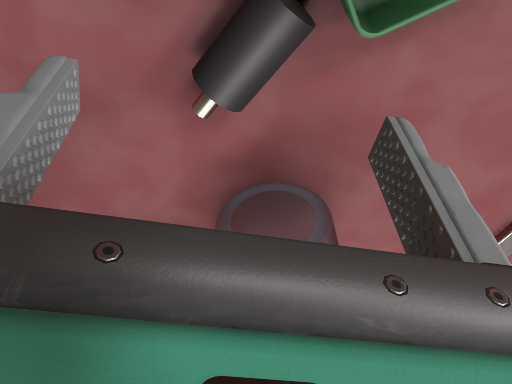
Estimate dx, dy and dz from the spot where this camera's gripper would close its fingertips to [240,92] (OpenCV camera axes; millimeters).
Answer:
(-1, -23, 67)

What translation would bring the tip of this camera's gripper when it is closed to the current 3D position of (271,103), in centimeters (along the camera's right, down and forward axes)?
(1.7, -2.6, 11.1)

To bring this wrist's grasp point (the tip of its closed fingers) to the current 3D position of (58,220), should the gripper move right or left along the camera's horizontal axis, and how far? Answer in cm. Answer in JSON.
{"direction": "left", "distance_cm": 2.6}

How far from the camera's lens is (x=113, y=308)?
63mm

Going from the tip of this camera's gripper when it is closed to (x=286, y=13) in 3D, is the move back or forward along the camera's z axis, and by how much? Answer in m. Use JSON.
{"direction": "forward", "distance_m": 0.041}

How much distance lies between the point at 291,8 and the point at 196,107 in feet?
0.249

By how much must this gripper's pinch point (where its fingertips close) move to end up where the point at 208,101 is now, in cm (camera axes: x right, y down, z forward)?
(-1.9, -2.1, 8.2)

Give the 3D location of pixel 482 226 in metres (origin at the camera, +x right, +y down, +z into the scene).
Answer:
(0.063, 0.010, 0.121)

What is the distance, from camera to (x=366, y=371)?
6.3cm

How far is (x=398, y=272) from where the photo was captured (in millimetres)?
82

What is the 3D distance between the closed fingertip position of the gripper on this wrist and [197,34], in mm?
104

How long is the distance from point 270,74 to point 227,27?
3.2cm

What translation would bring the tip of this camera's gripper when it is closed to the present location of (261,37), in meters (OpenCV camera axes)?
(0.010, -0.045, 0.048)

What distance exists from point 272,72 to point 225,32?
3.1cm

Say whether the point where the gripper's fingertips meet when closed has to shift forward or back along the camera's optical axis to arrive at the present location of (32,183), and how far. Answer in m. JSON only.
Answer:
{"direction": "back", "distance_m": 0.042}

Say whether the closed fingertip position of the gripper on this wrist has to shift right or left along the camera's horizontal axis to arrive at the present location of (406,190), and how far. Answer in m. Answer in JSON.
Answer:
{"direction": "right", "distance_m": 0.056}

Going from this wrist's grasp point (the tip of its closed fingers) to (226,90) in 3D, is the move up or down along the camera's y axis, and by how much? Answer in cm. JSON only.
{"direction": "up", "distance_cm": 2.3}

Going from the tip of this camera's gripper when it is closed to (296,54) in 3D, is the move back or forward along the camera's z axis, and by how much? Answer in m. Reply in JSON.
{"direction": "forward", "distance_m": 0.091}

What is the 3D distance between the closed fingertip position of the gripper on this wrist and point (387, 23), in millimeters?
102

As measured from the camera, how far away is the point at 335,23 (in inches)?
9.54
